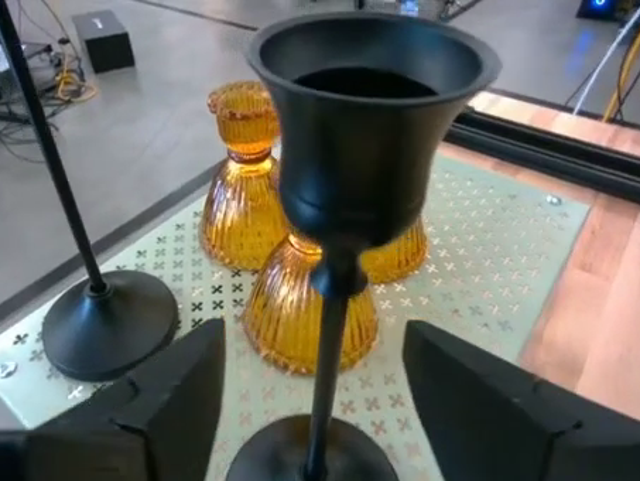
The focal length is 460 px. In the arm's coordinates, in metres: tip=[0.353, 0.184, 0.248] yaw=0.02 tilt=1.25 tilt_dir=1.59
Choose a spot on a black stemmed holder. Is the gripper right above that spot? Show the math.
Black stemmed holder: at (373, 77)
Going straight down, the gripper lands at: (317, 339)
Error right in the image: about 0.008 m
Error up in the image: about 0.014 m
Image right, in the arm's axes = (cos(yaw), sin(yaw)) = (cos(0.02), sin(0.02)) = (1.000, 0.020)
Image up, in the arm's axes = (-sin(yaw), cos(yaw)) = (-0.020, 1.000)
Move = error right * image right + error up * image up = 0.008 * (1.000, 0.020) + 0.014 * (-0.020, 1.000) = (0.008, 0.014) m
New position = tip + move = (0.353, 0.184) + (0.008, 0.014) = (0.361, 0.198) m
Distance to move = sqrt(0.008^2 + 0.014^2) = 0.016 m
Lined up (within 0.02 m)? 0.016 < 0.02, so yes
